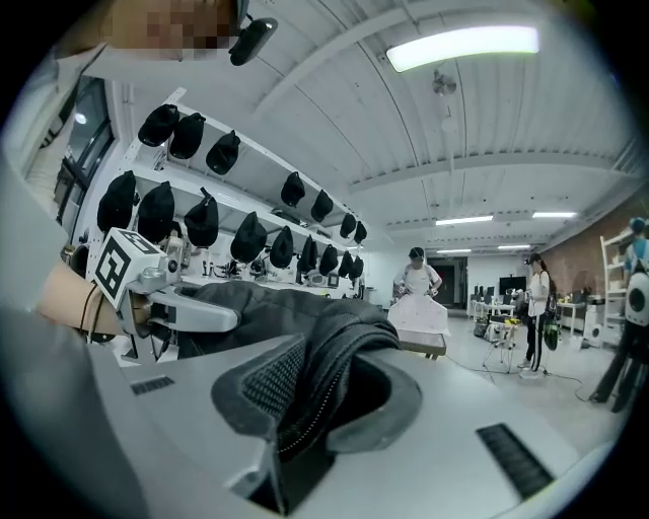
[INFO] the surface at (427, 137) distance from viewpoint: 1358 millimetres.
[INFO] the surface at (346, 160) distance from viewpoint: 2052 millimetres.
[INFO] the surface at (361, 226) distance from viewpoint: 1648 millimetres.
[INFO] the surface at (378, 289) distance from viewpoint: 4535 millimetres.
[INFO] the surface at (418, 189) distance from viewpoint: 2392 millimetres.
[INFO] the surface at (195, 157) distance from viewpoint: 789 millimetres.
